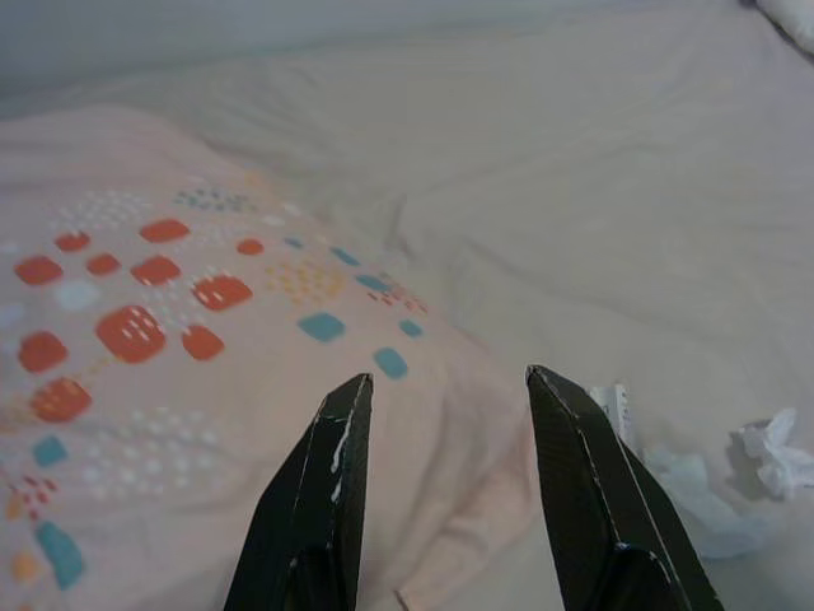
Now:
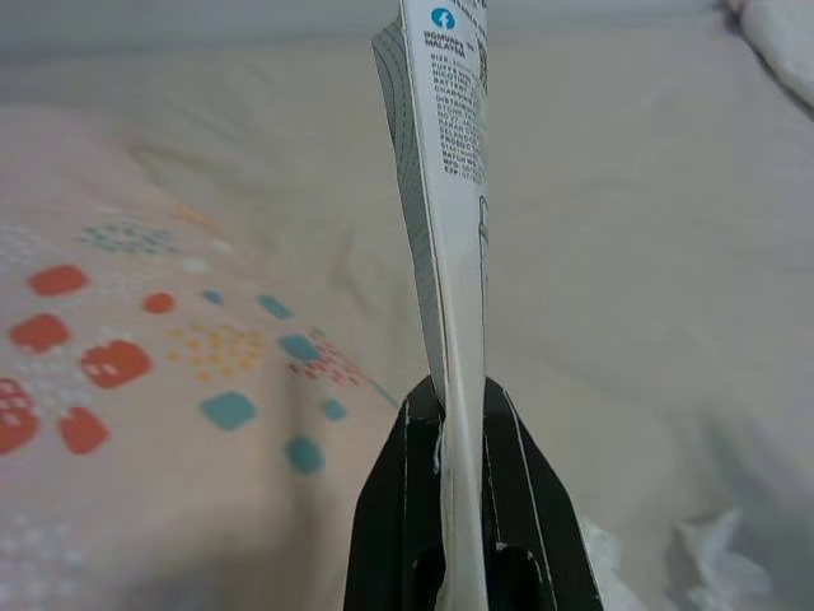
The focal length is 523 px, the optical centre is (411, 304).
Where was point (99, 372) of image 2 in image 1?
[209, 298]
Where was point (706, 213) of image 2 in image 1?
[734, 167]
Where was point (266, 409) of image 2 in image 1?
[353, 325]
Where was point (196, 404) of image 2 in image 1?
[294, 321]
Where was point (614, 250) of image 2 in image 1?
[649, 204]
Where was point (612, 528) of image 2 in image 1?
[668, 437]
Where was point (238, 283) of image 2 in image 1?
[312, 235]
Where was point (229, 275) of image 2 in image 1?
[304, 229]
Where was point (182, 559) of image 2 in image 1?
[297, 440]
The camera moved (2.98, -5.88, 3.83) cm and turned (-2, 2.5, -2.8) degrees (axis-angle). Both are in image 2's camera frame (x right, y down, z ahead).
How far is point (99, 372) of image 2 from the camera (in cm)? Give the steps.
Same point in image 1: (209, 298)
Lens distortion: small
Corrected for the turn = (209, 298) rotated by (2, -2.5, 2.8) degrees = (183, 269)
Disparity in y = 269 - 372 = -103 px
Pixels from centre = 269 - 304 = -35 px
Depth = (focal length × move down - pixels from centre × move ahead) / disparity = (523 × (-5.88) - (-35) × 3.83) / (-103) = (-3075.24 - (-134.05)) / (-103) = -2941.19 / (-103) = 28.6 cm
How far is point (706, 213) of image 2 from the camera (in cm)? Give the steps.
Same point in image 1: (734, 167)
Lens distortion: small
Corrected for the turn = (734, 167) rotated by (2, -2.5, 2.8) degrees = (713, 166)
Disparity in y = 166 - 213 = -47 px
Pixels from centre = 166 - 304 = -138 px
Depth = (focal length × move down - pixels from centre × move ahead) / disparity = (523 × (-5.88) - (-138) × 3.83) / (-47) = (-3075.24 - (-528.54)) / (-47) = -2546.7 / (-47) = 54.2 cm
